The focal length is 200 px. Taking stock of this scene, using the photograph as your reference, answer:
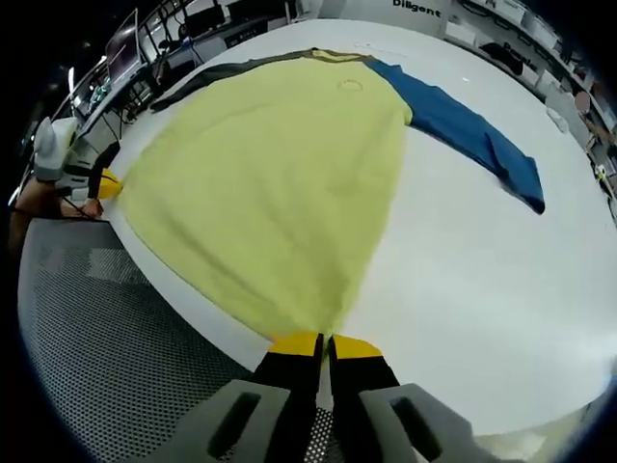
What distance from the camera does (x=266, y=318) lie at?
0.402 ft

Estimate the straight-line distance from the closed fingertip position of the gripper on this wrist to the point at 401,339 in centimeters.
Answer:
4.5

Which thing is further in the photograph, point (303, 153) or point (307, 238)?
point (303, 153)

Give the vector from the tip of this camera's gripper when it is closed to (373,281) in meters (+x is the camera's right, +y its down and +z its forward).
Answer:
(0.024, -0.029, 0.000)

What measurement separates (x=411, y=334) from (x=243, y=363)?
114mm

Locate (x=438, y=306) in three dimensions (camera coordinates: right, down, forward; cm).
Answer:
(8.2, 4.5, 11.8)

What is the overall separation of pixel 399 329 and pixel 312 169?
0.14 m

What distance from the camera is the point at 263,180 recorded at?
16.1 centimetres

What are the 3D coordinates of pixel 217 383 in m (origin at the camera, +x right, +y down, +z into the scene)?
(-0.074, 0.103, 0.107)

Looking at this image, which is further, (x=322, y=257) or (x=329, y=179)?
(x=329, y=179)

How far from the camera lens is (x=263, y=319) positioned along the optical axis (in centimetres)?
12.3

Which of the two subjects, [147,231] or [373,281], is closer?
[373,281]

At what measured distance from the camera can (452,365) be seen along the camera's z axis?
10.1 cm

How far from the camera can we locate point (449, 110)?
0.18 metres

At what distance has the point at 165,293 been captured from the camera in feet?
0.44

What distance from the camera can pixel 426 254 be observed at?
0.13 meters

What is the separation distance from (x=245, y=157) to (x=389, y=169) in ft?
0.43

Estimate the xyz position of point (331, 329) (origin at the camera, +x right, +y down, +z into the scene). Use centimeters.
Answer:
(0.7, 5.4, 11.7)

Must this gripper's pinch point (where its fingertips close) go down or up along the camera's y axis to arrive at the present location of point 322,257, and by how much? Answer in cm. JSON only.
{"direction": "up", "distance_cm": 4.5}

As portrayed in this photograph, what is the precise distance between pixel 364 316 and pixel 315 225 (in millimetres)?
71

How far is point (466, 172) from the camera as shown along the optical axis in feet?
0.51

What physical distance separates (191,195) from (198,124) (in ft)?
0.44

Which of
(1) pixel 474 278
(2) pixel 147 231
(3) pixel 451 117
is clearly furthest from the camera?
(3) pixel 451 117

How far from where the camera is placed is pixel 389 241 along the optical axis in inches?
5.37

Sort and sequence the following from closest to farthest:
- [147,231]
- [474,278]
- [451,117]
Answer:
[474,278] < [147,231] < [451,117]

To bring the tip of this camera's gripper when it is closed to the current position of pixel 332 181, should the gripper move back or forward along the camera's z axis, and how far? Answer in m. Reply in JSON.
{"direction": "forward", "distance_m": 0.027}

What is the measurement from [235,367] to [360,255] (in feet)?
0.39
